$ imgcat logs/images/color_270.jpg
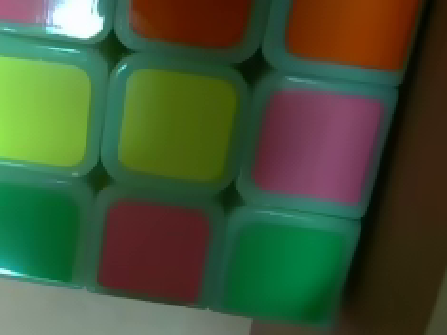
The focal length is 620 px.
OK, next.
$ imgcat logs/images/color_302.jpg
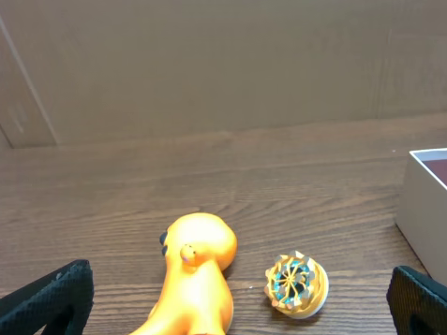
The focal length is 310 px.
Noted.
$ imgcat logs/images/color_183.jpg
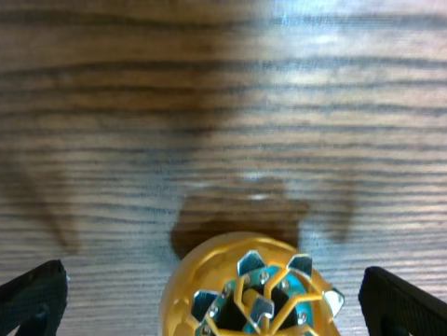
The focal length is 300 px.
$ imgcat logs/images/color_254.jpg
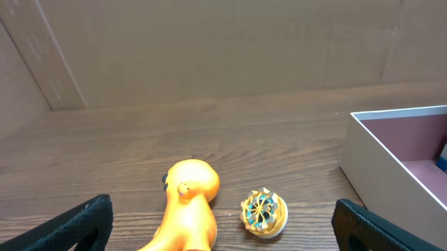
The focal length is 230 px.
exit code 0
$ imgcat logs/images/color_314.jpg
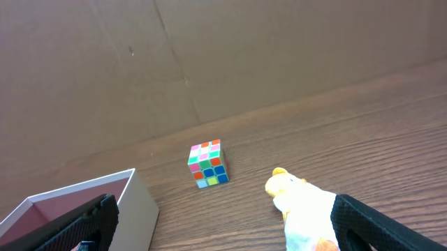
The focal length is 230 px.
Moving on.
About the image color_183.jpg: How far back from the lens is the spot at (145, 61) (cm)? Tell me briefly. Around 7.5 centimeters.
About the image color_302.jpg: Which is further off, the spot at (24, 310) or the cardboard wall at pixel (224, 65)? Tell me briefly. That would be the cardboard wall at pixel (224, 65).
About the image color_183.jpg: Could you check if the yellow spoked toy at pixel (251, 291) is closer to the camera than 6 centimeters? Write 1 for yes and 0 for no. 0
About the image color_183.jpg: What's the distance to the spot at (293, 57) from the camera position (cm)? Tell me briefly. Its depth is about 7.6 centimeters.
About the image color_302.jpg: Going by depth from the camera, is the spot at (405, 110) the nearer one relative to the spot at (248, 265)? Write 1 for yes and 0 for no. 0
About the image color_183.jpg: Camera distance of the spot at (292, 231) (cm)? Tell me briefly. 10.3 centimeters or so.
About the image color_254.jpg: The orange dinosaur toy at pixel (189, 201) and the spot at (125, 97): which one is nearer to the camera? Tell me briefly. It's the orange dinosaur toy at pixel (189, 201).
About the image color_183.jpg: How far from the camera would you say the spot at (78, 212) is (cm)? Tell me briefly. Estimated at 9.4 centimeters.
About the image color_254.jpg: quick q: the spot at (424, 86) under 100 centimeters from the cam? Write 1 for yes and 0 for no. 1
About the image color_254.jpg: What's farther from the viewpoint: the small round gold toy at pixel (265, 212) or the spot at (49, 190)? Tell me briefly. The spot at (49, 190) is deeper.
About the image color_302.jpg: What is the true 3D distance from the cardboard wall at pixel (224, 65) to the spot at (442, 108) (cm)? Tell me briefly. I'd say 42.6 centimeters.
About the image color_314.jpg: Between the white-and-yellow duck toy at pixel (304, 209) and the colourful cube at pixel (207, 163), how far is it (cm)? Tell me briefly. Roughly 18.0 centimeters in a straight line.
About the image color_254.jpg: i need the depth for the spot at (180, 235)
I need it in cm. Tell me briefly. Close to 20.1 centimeters.
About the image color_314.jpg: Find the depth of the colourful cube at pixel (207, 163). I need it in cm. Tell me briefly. About 37.6 centimeters.
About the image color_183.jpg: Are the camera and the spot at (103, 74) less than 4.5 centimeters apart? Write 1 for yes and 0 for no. 0
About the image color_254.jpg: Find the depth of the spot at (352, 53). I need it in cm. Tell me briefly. It's roughly 54.9 centimeters from the lens.
